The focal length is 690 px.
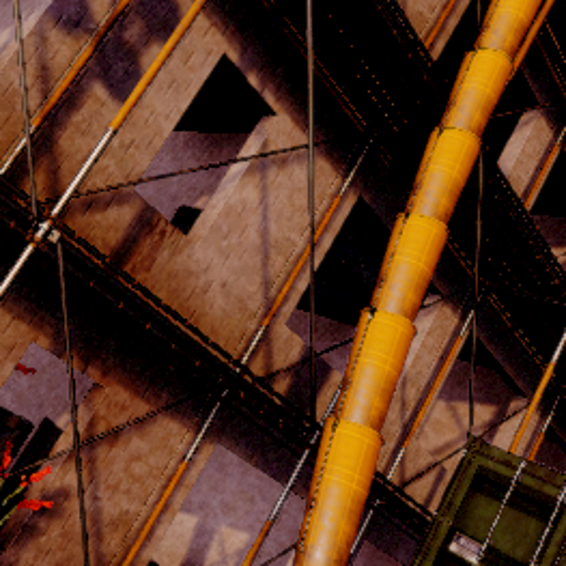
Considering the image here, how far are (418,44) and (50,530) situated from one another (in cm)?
672

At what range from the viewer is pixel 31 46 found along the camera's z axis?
631 cm

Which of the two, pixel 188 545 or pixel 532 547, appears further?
pixel 188 545

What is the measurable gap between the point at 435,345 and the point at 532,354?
2.88m

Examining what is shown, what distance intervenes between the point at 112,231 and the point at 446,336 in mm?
6897

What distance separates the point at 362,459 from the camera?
5635 mm

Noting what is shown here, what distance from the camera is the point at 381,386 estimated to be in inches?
232

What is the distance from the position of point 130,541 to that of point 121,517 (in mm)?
375

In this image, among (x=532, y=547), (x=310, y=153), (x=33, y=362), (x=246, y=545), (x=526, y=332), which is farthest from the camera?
(x=246, y=545)

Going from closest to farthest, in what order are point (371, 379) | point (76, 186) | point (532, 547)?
point (76, 186), point (371, 379), point (532, 547)

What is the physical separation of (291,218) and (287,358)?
195 centimetres

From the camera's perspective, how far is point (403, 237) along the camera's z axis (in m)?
6.42

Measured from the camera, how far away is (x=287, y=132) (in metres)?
8.94

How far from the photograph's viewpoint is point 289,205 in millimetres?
9215

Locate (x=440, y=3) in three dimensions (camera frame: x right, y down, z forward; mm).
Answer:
(2268, -4203, 10589)

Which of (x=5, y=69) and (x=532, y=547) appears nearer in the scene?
(x=5, y=69)

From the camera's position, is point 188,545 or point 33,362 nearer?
point 33,362

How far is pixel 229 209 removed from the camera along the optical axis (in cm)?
851

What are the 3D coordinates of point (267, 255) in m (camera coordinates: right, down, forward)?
(-0.25, -0.38, 9.12)

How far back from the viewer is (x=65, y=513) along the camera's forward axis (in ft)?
25.2

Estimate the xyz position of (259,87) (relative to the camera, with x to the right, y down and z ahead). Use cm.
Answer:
(-33, -244, 846)

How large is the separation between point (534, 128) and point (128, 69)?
850cm

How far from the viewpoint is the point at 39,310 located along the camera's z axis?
6.96m
